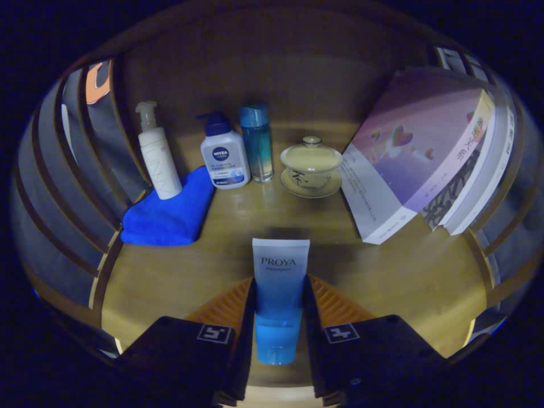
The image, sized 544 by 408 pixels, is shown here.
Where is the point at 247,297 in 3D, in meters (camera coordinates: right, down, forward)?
(-0.018, 0.072, 0.107)

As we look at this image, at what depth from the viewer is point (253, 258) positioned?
0.175 metres

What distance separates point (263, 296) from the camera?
12.1 cm

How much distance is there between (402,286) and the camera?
0.122 meters

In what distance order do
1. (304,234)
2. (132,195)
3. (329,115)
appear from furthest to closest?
1. (132,195)
2. (329,115)
3. (304,234)

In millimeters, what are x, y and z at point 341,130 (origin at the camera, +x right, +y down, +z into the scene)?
(100, -126, 234)

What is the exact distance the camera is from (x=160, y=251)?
18.7 centimetres

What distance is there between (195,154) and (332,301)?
288mm

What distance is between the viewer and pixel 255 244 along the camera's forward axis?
0.403ft

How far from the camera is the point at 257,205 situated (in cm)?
23.2

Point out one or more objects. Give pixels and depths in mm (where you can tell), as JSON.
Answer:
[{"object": "saucer", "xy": [311, 192], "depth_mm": 223}, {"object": "folded blue cloth", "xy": [170, 212], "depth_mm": 207}, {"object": "blue tube", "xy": [279, 294], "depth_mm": 120}, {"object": "slim clear blue bottle", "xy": [258, 143]}, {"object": "dark blue cap", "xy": [217, 126], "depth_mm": 194}, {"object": "white pump bottle", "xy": [158, 153], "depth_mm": 220}]

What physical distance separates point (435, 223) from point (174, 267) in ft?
1.077

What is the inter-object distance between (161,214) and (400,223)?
0.275 m

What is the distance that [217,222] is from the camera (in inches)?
8.51

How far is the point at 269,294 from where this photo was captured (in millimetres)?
121

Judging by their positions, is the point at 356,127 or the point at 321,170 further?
the point at 356,127

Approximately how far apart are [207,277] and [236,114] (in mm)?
236
